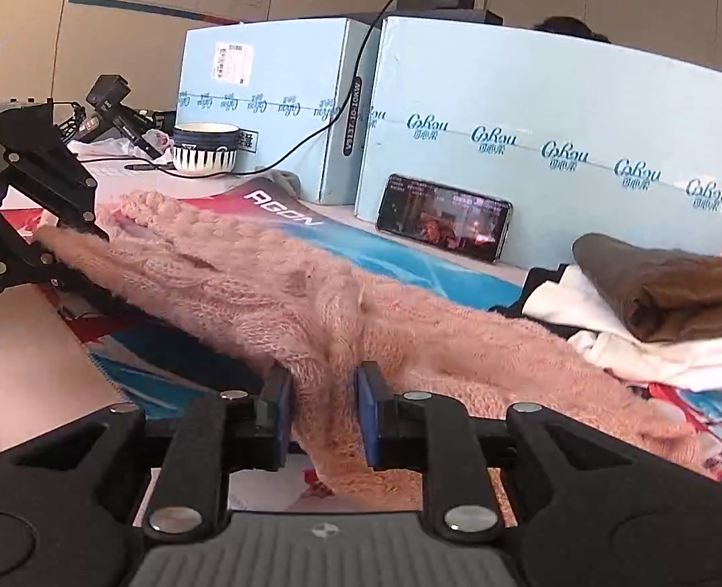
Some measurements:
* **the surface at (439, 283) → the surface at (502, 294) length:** 6.3 centimeters
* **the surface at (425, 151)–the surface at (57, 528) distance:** 60.8 centimeters
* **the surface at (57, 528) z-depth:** 4.9 centimeters
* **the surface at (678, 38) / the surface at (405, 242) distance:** 400.9 centimeters
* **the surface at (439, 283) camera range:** 46.7 centimeters
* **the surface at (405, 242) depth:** 61.1 centimeters
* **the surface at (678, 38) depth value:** 305.2 centimeters
